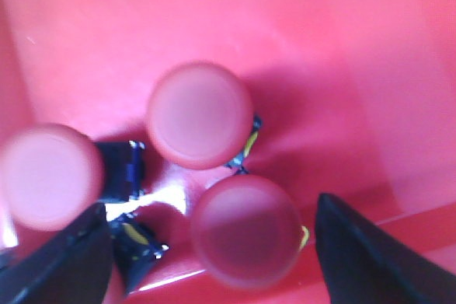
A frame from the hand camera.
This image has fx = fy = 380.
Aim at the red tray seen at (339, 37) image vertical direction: up
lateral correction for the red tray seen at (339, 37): right
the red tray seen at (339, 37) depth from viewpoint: 21.0 centimeters
